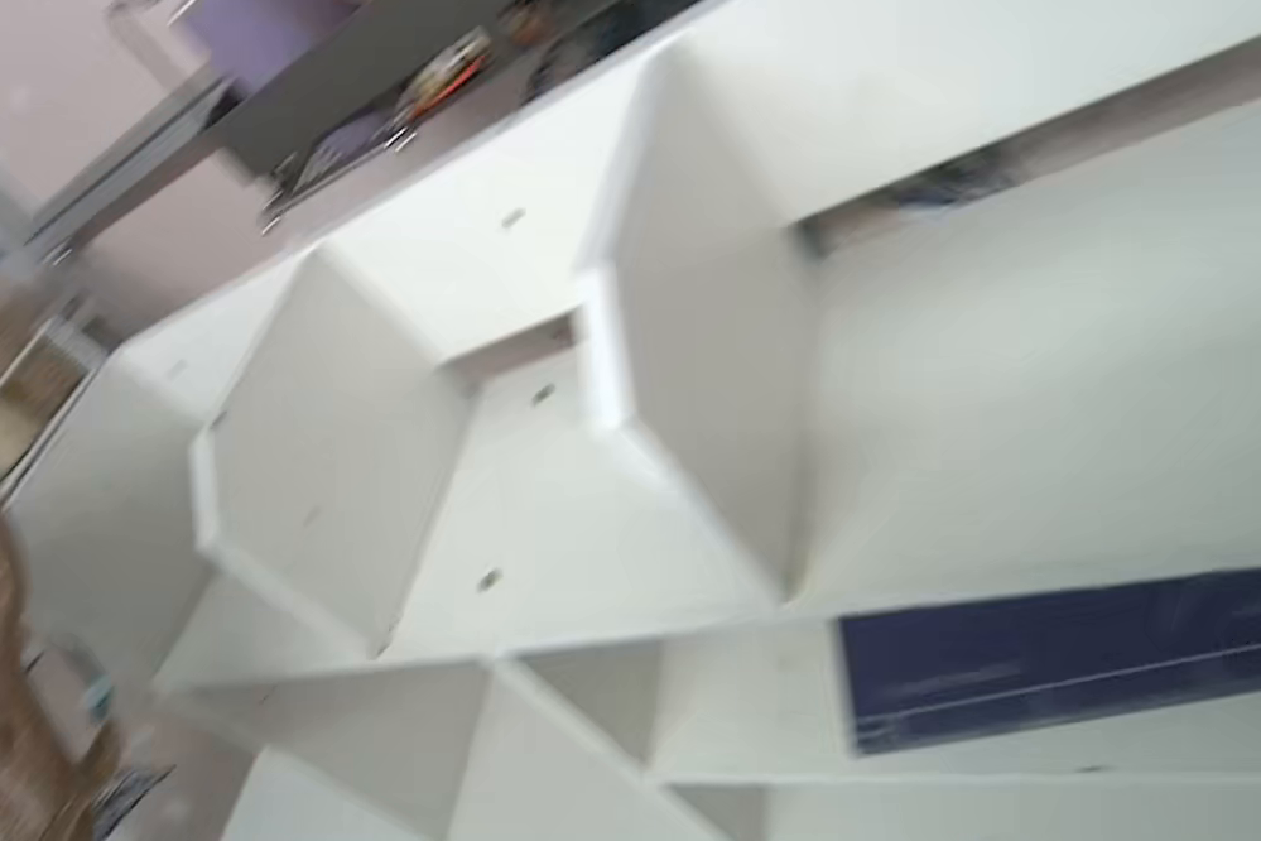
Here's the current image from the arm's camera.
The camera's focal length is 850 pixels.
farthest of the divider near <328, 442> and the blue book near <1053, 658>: divider
